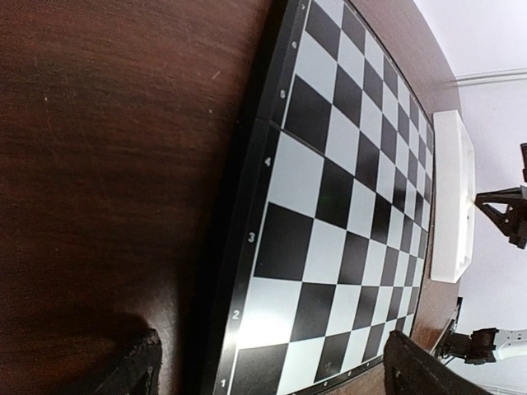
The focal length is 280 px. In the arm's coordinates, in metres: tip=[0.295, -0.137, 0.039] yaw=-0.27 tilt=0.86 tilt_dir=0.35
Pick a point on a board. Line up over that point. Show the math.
Board: pixel (321, 275)
Spot straight below the gripper: (240, 332)
Offset right in the picture ≈ 0.057 m
Offset up in the picture ≈ 0.016 m
Picture right, in the arm's axes = (cos(yaw), sin(yaw)) = (cos(-0.27), sin(-0.27)) = (0.964, -0.267)
Picture up, in the arm's axes = (-sin(yaw), cos(yaw)) = (0.267, 0.964)
Move = offset right × picture right + offset up × picture up = 0.057 × (0.964, -0.267) + 0.016 × (0.267, 0.964) = (0.059, 0.000) m
Target = tip + move = (0.295, -0.137) + (0.059, 0.000) = (0.354, -0.137) m
Length of the move = √(0.059² + 0.000²) = 0.059 m
Lined up to begin with (within 0.02 m)? 0.059 ≥ 0.02, so no
